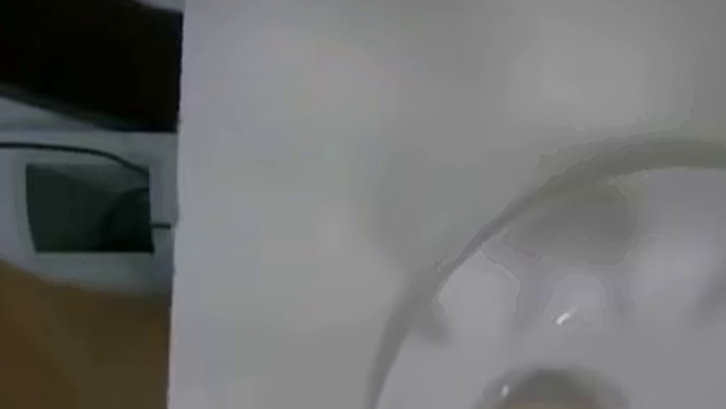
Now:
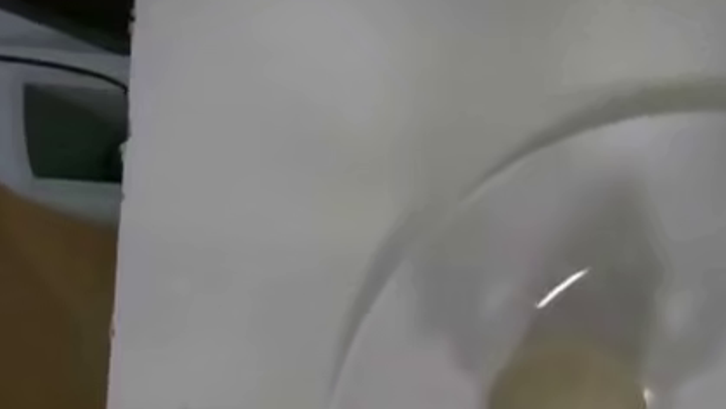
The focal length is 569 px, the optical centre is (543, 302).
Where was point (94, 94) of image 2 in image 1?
[90, 169]
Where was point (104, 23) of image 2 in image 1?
[100, 104]
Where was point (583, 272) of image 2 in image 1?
[566, 316]
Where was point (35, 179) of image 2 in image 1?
[37, 254]
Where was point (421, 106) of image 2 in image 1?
[417, 178]
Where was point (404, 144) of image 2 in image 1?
[404, 212]
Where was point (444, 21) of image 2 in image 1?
[432, 106]
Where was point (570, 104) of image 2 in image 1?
[545, 168]
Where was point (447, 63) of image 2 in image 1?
[437, 140]
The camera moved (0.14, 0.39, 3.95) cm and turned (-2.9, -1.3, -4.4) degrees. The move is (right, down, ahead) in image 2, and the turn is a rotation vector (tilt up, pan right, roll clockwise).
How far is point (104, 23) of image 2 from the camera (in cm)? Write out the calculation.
In image 1: (100, 104)
Lens distortion: small
Corrected for the turn = (100, 104) rotated by (2.9, 1.3, 4.4) degrees = (129, 41)
Parallax in x = 129 − 104 = 25 px
Pixels from centre = 129 − 543 = -414 px
Depth = (focal length × move right − pixels from centre × move ahead) ÷ parallax = (569 × 0.14 − (-414) × 3.95) ÷ 25 = (79.66 − (-1635.3)) ÷ 25 = 1714.96 ÷ 25 = 68.6 cm
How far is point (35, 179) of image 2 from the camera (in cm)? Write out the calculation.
In image 1: (37, 254)
Lens distortion: small
Corrected for the turn = (37, 254) rotated by (2.9, 1.3, 4.4) degrees = (62, 188)
Parallax in x = 62 − 35 = 27 px
Pixels from centre = 62 − 543 = -481 px
Depth = (focal length × move right − pixels from centre × move ahead) ÷ parallax = (569 × 0.14 − (-481) × 3.95) ÷ 27 = (79.66 − (-1899.95)) ÷ 27 = 1979.61 ÷ 27 = 73.3 cm
